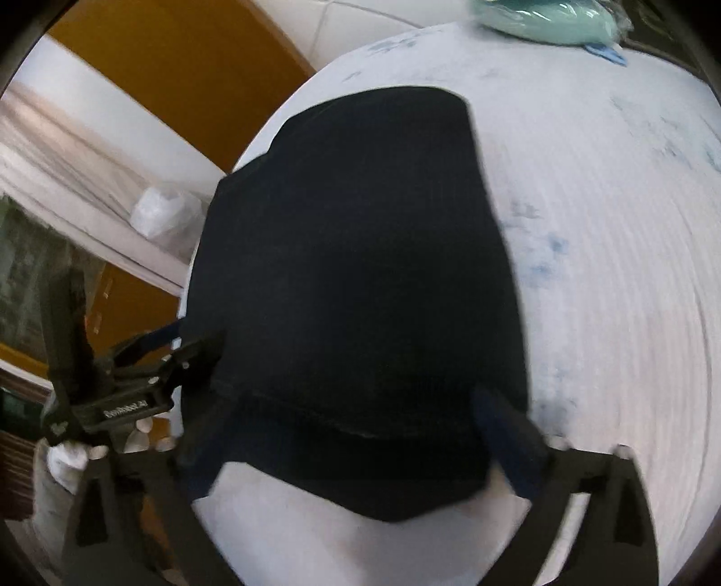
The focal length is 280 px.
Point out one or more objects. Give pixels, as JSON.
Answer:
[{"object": "garment", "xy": [361, 280]}]

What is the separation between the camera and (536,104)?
0.16 metres

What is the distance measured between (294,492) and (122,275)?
3.950 feet

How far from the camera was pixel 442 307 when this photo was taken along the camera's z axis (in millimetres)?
150

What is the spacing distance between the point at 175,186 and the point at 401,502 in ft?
4.38

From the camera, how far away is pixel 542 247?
131 mm

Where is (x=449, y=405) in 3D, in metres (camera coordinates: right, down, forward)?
(0.047, 0.054, 0.133)

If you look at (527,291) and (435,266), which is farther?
(435,266)

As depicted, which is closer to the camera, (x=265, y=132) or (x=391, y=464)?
(x=391, y=464)

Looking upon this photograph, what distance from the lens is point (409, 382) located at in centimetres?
14.7

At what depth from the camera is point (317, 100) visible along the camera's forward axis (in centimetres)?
35.2

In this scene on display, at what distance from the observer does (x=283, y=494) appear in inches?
6.01

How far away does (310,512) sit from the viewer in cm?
14.0

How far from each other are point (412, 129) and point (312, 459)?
270 millimetres

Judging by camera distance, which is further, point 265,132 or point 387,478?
point 265,132

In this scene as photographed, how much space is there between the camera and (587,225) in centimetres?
12.0

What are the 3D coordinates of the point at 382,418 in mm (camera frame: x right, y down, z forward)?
(13, 66, 147)

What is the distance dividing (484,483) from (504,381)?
5.6 centimetres
